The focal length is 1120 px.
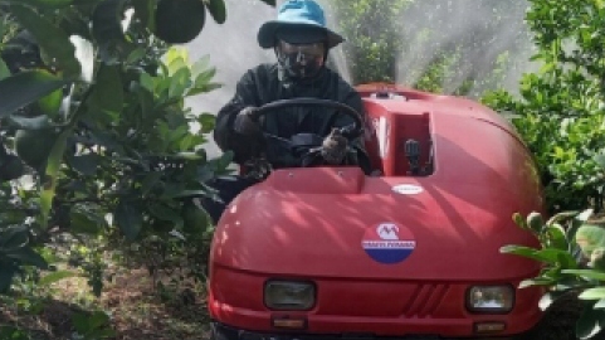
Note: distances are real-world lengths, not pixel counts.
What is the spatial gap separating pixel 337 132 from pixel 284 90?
1.70ft

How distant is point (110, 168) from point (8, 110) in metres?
1.23

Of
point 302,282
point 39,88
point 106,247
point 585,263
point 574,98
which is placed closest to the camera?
point 39,88

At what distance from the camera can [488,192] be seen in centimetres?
400

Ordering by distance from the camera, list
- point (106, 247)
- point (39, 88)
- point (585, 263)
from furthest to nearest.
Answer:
point (106, 247), point (585, 263), point (39, 88)

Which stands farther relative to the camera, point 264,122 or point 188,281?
point 188,281

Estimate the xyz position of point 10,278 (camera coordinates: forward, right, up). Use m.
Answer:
(1.95, -0.48, -0.18)

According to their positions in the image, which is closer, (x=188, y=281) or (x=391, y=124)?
(x=391, y=124)

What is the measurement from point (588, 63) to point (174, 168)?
105 inches

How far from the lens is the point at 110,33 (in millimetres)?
948

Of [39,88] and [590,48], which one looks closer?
[39,88]

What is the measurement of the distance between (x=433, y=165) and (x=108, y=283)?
1.95 meters

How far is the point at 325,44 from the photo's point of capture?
492cm

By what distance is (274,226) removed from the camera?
391 cm

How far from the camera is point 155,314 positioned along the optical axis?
5.30m

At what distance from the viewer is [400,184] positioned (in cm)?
408

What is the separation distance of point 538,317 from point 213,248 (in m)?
1.18

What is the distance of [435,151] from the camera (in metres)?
4.27

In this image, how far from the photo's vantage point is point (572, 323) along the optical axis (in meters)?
4.96

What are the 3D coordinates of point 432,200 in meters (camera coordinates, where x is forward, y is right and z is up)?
(3.97, 0.46, -0.11)

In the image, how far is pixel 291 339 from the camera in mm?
3848

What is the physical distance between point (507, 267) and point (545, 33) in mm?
1508

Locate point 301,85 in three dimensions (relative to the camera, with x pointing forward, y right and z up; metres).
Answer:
(4.90, 0.00, 0.37)
